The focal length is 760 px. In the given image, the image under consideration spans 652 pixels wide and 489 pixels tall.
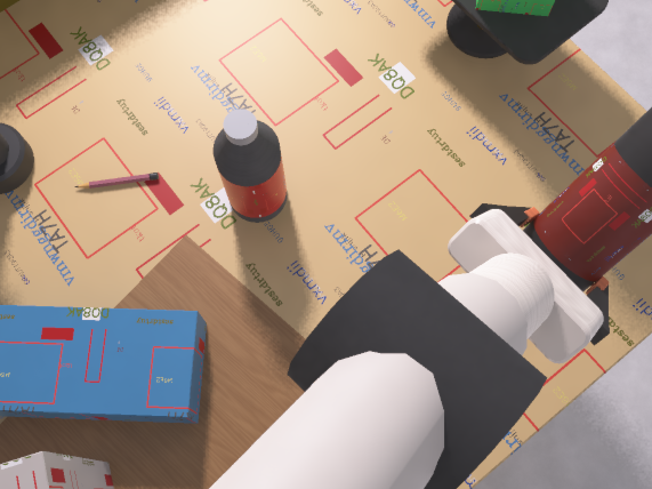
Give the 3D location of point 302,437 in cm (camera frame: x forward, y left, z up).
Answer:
(24.9, 0.8, -6.2)

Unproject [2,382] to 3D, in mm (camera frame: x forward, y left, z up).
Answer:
(715, 305, -130)

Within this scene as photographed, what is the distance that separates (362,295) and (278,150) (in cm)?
43.9

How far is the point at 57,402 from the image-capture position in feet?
2.323

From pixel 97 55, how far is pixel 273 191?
1.001ft

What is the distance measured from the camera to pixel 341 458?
24.3 centimetres

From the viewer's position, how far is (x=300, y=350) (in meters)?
0.303

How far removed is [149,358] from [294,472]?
512 mm

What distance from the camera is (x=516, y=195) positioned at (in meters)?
0.828

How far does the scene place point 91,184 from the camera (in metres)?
0.831

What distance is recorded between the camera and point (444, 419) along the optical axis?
0.927 feet

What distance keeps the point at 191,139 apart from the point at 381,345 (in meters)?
0.611

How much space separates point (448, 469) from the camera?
0.927 ft

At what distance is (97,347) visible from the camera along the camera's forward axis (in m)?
0.724
